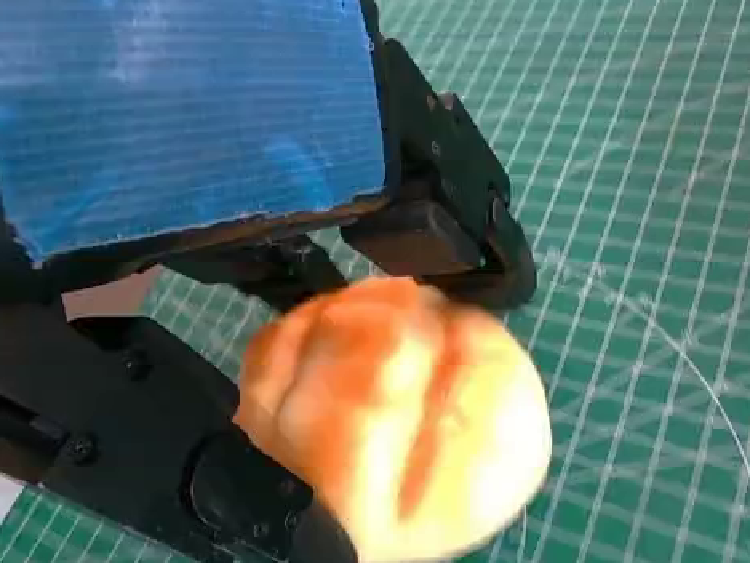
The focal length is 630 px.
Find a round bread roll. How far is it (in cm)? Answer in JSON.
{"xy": [394, 394], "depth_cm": 13.5}
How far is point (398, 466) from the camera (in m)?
0.13
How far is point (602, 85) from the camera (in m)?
0.22
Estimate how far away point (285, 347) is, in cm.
14.0
